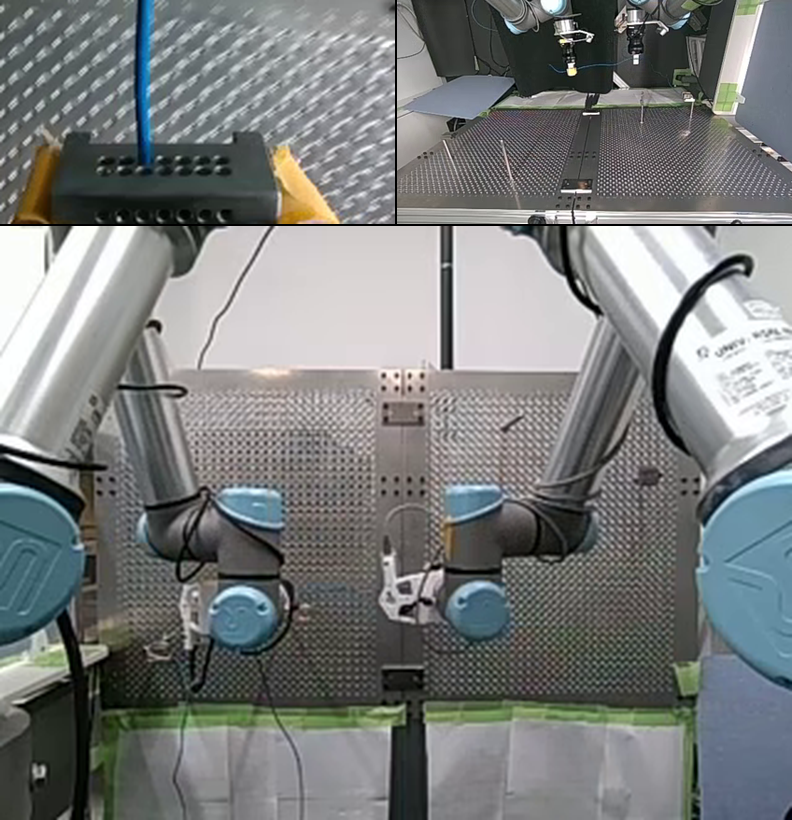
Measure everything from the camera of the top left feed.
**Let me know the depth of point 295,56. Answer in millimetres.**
451 millimetres

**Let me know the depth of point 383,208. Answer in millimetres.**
502 millimetres

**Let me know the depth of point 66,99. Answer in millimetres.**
452 millimetres

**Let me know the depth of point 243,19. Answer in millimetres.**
439 millimetres

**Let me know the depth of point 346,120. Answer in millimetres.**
472 millimetres

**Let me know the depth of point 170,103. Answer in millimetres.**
458 millimetres

